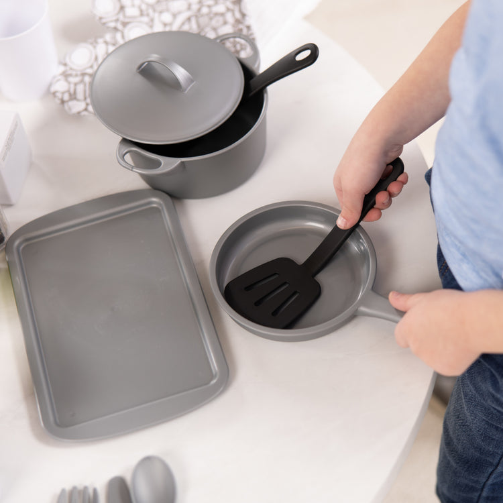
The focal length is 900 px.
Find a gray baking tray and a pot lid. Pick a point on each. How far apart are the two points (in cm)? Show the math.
Gray baking tray: at (113, 316), depth: about 75.2 cm
Pot lid: at (167, 88), depth: about 76.6 cm
Gap across the image: about 20.0 cm
Depth gap = 76.6 - 75.2 = 1.4 cm
Distance = sqrt(gap across the image^2 + depth gap^2) = sqrt(20.0^2 + 1.4^2) = 20.0 cm
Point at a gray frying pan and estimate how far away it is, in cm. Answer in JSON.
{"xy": [297, 245], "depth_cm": 78.7}
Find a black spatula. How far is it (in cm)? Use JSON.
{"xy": [292, 278], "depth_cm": 75.1}
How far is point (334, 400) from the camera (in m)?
0.71
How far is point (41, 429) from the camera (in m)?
0.71
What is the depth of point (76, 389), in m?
0.73
